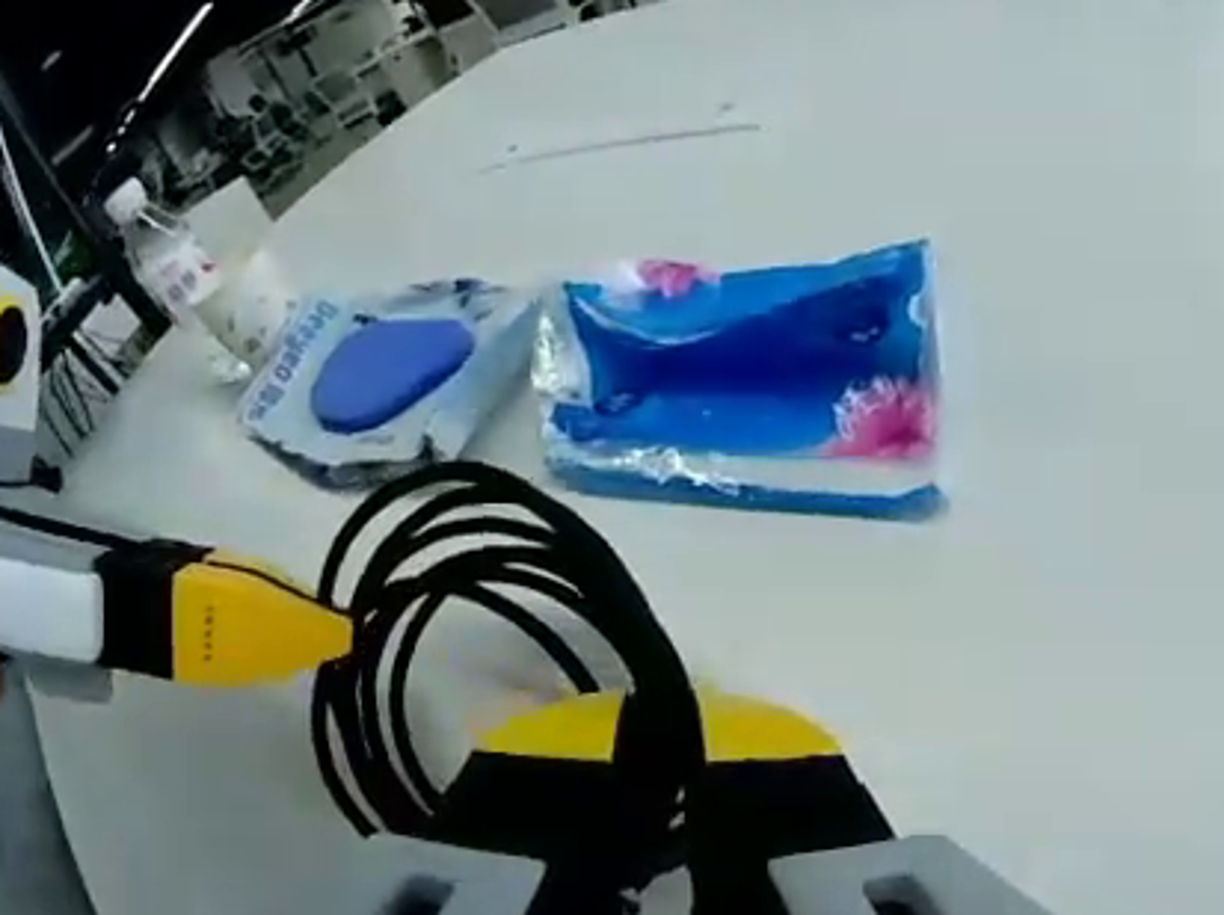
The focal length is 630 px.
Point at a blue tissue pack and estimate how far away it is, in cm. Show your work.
Position in the image: (763, 377)
Opposite edges: (544, 394), (938, 378)
Apparent span = √((938 − 544)² + (394 − 378)²) = 394 px
Physical span ≈ 12.9 cm
Distance = focal length × physical span / apparent span = 630 × 12.9 / 394 = 20.6 cm
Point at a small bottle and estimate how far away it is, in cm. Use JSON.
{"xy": [185, 276], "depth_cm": 34.4}
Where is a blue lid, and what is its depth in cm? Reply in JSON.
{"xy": [389, 377], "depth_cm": 28.3}
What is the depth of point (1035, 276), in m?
0.20
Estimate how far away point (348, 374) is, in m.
0.30
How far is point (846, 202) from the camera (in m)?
0.27
